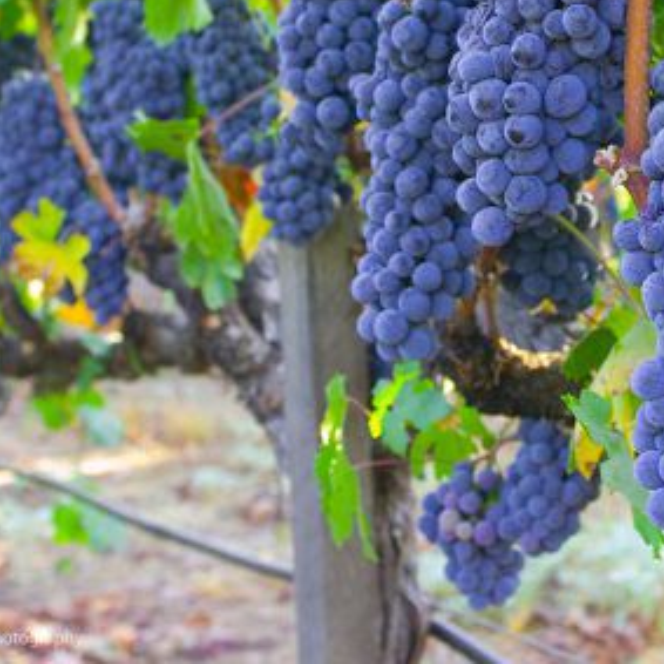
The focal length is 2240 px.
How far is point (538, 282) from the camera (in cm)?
116.3
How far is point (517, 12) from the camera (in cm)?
91.2
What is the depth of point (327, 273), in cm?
144.1
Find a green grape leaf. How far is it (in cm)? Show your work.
Pixel: (341, 475)
Edges: (332, 378), (367, 557)
Apparent size = sqrt((367 - 332)**2 + (557 - 378)**2) = 182 px
Actual size ~ 10.3 cm
Distance = focal length * actual size / apparent size = 2240 * 10.3 / 182 = 126.8 cm
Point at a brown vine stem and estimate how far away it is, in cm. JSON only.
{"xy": [59, 80], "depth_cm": 177.2}
